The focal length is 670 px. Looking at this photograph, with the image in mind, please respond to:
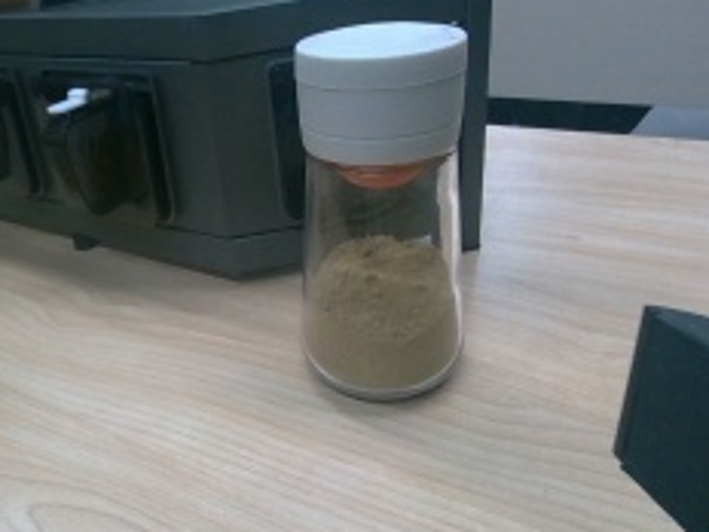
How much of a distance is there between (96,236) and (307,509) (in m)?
0.27

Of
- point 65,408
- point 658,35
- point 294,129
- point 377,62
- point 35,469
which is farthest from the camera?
point 658,35

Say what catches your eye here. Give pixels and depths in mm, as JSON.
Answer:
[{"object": "rack", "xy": [203, 111], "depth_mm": 331}, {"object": "tan jar", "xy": [383, 215], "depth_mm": 255}]

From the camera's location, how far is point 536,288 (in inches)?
14.91

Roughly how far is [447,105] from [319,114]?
0.04 meters

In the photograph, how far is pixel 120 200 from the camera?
1.221 feet

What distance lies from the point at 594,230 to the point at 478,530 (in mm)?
255

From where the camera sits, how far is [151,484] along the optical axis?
0.819ft

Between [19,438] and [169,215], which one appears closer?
[19,438]

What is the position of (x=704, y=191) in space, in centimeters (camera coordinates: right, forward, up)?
(22.6, 48.4, 4.9)

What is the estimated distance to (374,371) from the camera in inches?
11.10

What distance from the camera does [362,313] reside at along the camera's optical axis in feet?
0.89

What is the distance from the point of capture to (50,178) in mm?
425

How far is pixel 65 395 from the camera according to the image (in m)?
0.30

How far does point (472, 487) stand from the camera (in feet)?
0.83

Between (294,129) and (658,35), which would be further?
(658,35)

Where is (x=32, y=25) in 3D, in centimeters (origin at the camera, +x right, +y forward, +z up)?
(-18.9, 36.8, 14.2)

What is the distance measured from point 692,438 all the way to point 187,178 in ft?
1.02
